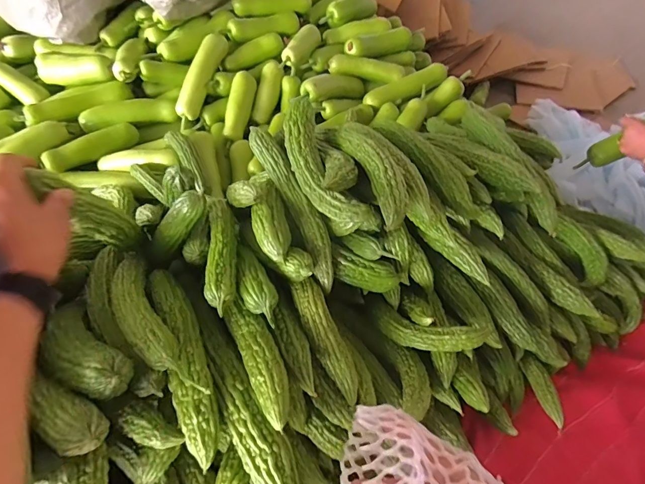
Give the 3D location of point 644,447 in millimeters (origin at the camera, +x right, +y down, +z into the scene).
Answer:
(557, 354, 649)

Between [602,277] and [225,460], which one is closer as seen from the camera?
[225,460]

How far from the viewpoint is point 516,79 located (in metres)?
1.47

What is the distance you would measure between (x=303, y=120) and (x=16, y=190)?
405 mm

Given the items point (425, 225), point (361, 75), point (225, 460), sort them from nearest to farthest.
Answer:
point (225, 460) < point (425, 225) < point (361, 75)

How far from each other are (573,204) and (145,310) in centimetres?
92.8

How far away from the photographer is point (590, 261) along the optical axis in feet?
2.38

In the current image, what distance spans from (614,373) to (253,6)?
1314 mm

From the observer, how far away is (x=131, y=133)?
102.7 cm

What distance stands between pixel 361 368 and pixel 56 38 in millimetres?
1216

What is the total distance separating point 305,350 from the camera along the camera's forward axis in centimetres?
51.3

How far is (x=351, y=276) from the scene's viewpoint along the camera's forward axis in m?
0.61

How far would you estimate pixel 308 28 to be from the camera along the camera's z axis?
1112 millimetres

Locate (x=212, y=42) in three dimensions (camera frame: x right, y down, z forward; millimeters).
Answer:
(-291, -536, 1082)

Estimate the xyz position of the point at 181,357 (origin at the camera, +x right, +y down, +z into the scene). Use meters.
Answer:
(-0.165, 0.136, 0.478)

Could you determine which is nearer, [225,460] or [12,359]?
[12,359]

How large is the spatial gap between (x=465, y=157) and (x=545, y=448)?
0.53 m

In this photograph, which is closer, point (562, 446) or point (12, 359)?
point (12, 359)

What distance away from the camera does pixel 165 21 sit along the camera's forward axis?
1112 millimetres

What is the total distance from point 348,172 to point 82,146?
2.474 ft

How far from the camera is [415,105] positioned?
39.28 inches

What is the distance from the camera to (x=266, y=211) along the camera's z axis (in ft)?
1.86

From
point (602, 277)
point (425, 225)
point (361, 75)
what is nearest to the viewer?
point (425, 225)
